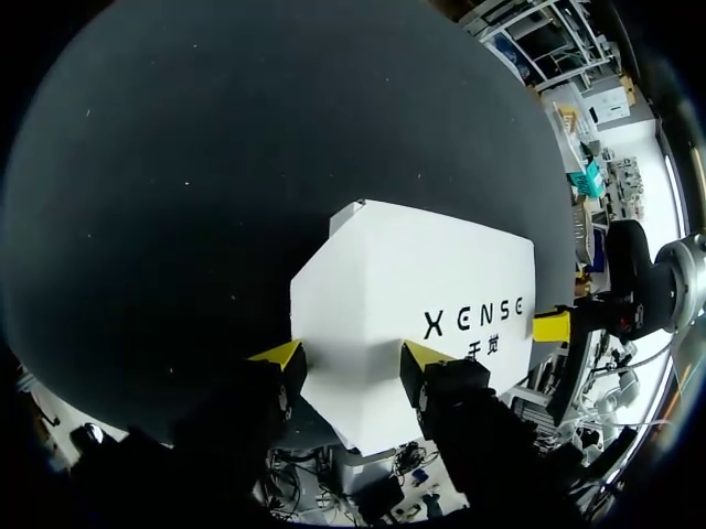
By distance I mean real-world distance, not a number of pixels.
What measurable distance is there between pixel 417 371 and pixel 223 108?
0.191 metres

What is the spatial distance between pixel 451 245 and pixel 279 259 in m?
0.104

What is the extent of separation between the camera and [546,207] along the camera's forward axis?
0.298 metres

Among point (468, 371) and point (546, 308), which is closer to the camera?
point (468, 371)

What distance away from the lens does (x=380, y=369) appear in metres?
0.109

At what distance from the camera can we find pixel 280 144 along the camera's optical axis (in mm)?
132

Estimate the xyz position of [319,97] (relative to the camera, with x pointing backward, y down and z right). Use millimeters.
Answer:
(-143, -122, -27)

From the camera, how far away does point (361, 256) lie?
109 mm

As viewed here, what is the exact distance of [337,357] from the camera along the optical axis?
0.110m

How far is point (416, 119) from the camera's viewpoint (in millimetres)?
179

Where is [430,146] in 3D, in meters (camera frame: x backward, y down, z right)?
(-0.183, -0.101, 0.068)

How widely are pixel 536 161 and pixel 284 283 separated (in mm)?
451

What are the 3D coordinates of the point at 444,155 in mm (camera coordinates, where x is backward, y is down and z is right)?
(-189, -96, 82)

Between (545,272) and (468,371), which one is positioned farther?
(545,272)

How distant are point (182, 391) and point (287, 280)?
10.5cm

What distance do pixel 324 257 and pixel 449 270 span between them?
0.246 ft

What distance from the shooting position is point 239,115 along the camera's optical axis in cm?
12.1

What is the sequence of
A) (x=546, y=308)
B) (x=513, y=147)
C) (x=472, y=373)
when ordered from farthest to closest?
(x=546, y=308)
(x=513, y=147)
(x=472, y=373)

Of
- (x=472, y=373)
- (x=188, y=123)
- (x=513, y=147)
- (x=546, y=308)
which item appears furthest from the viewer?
(x=546, y=308)

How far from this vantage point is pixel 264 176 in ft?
0.421

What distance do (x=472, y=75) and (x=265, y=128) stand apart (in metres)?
0.330

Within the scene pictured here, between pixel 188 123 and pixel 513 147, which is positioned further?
pixel 513 147

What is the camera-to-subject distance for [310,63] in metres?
0.140
